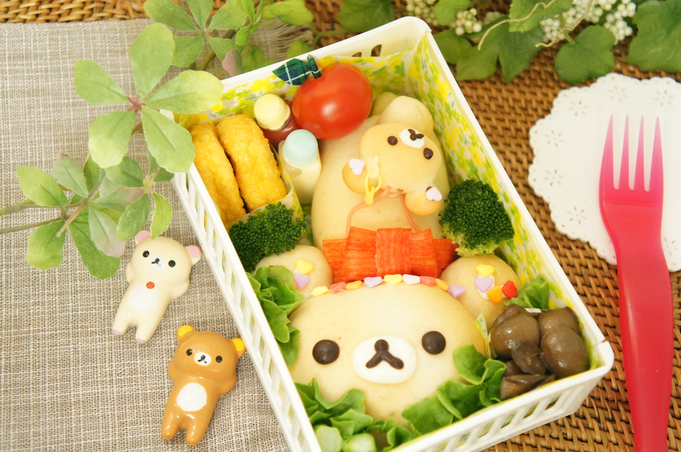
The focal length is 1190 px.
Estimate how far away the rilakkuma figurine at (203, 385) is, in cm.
47.3
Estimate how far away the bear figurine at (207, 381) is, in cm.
47.3
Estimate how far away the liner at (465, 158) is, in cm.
47.6
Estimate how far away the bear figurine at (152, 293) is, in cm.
49.2
